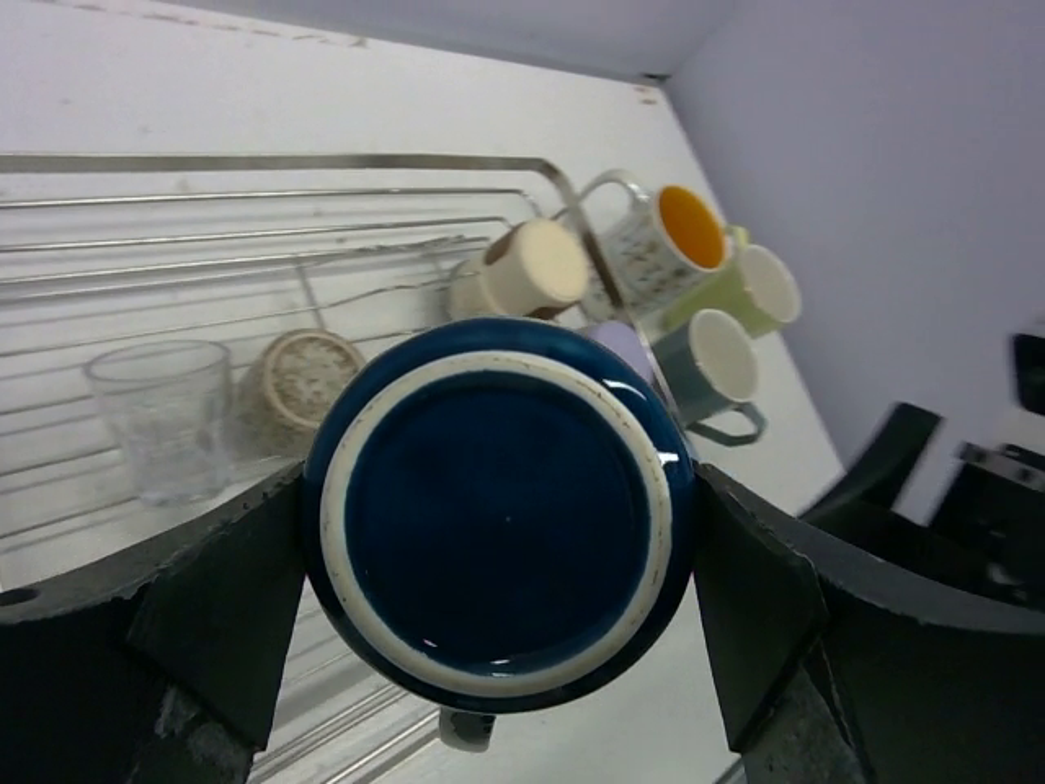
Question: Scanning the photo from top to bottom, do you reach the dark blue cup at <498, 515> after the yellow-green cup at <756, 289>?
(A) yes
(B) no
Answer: A

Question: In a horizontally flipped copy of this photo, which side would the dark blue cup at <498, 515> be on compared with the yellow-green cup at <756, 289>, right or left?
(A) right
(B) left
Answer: A

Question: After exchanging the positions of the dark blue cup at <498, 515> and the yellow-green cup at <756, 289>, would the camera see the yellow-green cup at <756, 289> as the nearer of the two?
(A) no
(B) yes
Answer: B

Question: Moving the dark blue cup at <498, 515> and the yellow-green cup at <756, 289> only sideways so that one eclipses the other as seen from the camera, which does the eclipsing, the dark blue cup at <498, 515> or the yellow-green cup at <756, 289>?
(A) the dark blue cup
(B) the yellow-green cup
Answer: A

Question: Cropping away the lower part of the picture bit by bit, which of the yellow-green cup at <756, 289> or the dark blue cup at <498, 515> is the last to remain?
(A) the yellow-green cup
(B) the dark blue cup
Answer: A

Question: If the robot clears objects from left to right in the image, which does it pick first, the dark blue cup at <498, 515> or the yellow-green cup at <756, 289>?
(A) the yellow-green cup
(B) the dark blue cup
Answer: B

